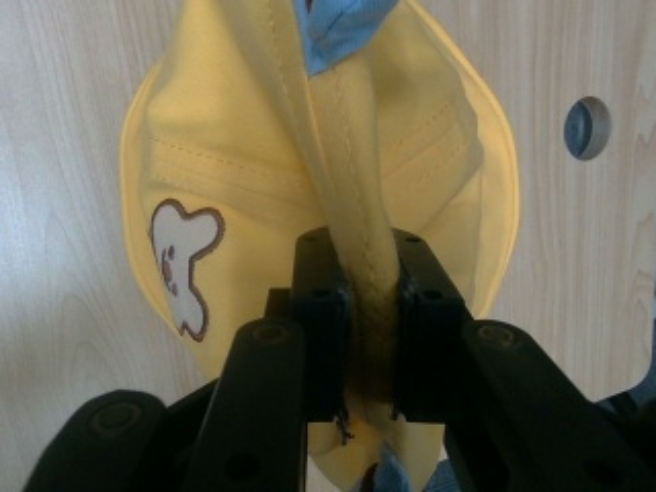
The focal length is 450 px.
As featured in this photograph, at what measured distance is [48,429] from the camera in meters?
0.258

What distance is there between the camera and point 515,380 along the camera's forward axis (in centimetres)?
6.2

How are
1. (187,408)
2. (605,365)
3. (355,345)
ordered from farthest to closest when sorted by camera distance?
(605,365)
(355,345)
(187,408)

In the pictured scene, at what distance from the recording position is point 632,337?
427 mm

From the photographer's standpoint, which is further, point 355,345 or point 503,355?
point 355,345

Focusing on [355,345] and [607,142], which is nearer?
[355,345]

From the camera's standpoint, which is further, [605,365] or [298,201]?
[605,365]

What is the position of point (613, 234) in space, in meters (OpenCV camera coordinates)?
(0.250, -0.010, 0.396)

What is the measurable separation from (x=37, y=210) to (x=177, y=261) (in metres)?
0.150

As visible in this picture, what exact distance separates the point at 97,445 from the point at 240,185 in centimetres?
9.0

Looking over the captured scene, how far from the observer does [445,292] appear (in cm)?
8.0

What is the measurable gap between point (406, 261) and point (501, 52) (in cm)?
29.3

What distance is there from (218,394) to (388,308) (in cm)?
4.1

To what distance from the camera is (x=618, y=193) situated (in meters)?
0.389

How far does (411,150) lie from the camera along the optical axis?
15.0 centimetres

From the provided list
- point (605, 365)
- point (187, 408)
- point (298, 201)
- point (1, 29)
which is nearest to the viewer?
point (187, 408)

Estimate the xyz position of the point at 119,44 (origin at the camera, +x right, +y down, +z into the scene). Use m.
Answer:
(-0.114, -0.110, 0.238)

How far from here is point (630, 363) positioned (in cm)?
43.4

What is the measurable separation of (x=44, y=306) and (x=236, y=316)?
17.3cm

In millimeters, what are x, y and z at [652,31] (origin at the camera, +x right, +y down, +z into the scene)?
(264, -175, 369)

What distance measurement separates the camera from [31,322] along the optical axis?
9.67 inches

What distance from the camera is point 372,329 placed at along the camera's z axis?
0.089 metres

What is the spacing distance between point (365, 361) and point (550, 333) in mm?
357
